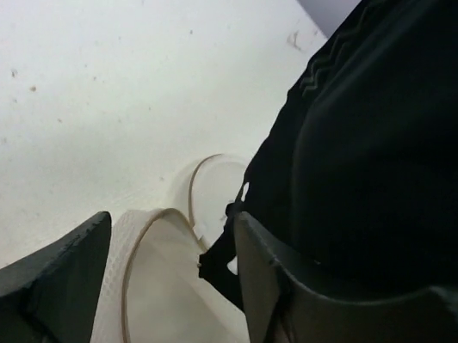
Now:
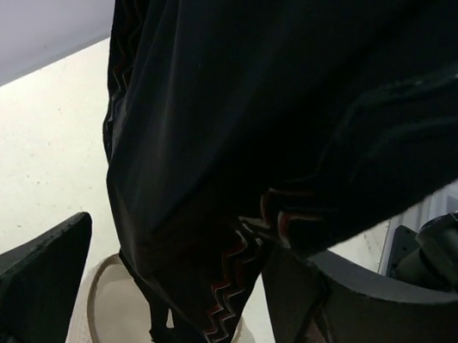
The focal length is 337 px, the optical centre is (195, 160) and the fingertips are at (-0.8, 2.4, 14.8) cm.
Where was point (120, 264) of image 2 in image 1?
[168, 222]
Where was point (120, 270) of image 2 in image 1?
[170, 223]
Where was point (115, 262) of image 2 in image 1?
[167, 217]
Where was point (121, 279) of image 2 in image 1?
[172, 228]
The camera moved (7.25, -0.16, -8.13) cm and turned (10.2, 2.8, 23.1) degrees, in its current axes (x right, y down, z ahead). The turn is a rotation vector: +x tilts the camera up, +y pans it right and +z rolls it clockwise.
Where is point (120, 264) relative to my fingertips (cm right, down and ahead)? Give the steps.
Same point in image 1: (168, 222)
Lens distortion: small
With the camera's turn undone = (168, 222) rotated by (-10.2, -2.8, -23.1) degrees = (190, 295)
Parallax in x = 190 - 120 = 70 px
Pixels from centre = 190 - 195 = -5 px
Depth = (focal length · move right - pixels from centre · move ahead) / parallax = (337 · 7.25 - (-5) · (-8.13)) / 70 = (2443.25 - 40.65) / 70 = 2402.6 / 70 = 34.3 cm
Right of the camera ≈ -7.8 cm
Down from the camera ≈ 10.6 cm
From the fingertips = (right, down, depth) - fingertips = (-7.8, 10.6, 34.3) - (-0.8, 2.4, 14.8) = (-7.0, 8.2, 19.5) cm
Would closing now pinch that exact spot? no
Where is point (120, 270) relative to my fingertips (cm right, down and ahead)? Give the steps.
Same point in image 1: (170, 223)
Lens distortion: small
With the camera's turn undone = (170, 223) rotated by (-10.2, -2.8, -23.1) degrees = (193, 295)
Parallax in x = 193 - 120 = 73 px
Pixels from centre = 193 - 195 = -2 px
Depth = (focal length · move right - pixels from centre · move ahead) / parallax = (337 · 7.25 - (-2) · (-8.13)) / 73 = (2443.25 - 16.26) / 73 = 2426.99 / 73 = 33.2 cm
Right of the camera = (x - centre x) · depth / focal length = (120 - 195) · 33.2 / 337 = -7.4 cm
Down from the camera = (y - centre y) · depth / focal length = (270 - 160) · 33.2 / 337 = 10.8 cm
From the fingertips = (right, down, depth) - fingertips = (-7.4, 10.8, 33.2) - (-0.8, 2.4, 14.8) = (-6.6, 8.4, 18.4) cm
Would closing now pinch that exact spot? no
